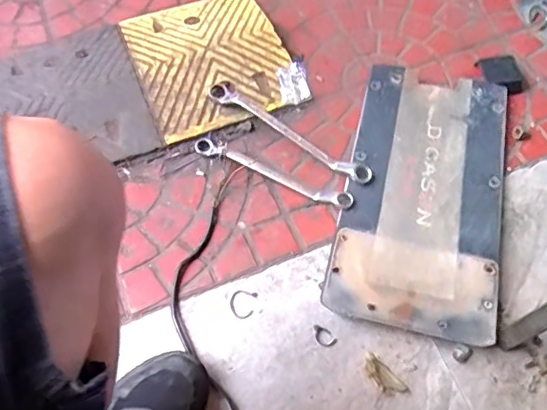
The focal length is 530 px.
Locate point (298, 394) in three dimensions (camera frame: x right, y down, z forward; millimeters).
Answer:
(31, 236, 660)

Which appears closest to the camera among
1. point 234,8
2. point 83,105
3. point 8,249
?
point 8,249

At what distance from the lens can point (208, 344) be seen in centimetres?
68.2

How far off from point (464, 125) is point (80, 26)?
729 millimetres

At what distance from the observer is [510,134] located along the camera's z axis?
0.833 meters

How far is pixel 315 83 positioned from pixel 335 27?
0.499ft

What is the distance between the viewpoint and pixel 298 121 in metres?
0.878

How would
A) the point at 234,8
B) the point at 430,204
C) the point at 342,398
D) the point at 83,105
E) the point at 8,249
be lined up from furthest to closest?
1. the point at 234,8
2. the point at 83,105
3. the point at 430,204
4. the point at 342,398
5. the point at 8,249

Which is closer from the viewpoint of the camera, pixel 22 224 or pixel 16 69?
pixel 22 224

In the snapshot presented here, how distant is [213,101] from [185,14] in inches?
8.83

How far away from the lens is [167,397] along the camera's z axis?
61.0 centimetres

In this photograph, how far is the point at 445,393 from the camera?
667mm

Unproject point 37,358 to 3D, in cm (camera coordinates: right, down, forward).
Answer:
(-12.3, 8.0, 27.7)

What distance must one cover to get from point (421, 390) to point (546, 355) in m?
0.173

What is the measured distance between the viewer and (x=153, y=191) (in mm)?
804

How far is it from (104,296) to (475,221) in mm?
569

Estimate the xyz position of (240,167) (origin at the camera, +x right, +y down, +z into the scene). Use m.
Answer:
(-0.050, -0.056, 0.800)

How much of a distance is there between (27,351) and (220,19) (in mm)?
803

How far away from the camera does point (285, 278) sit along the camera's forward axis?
0.722 meters

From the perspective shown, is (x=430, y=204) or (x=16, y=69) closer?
(x=430, y=204)

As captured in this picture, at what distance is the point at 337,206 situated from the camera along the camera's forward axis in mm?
760

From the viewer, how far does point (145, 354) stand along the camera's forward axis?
0.670 meters
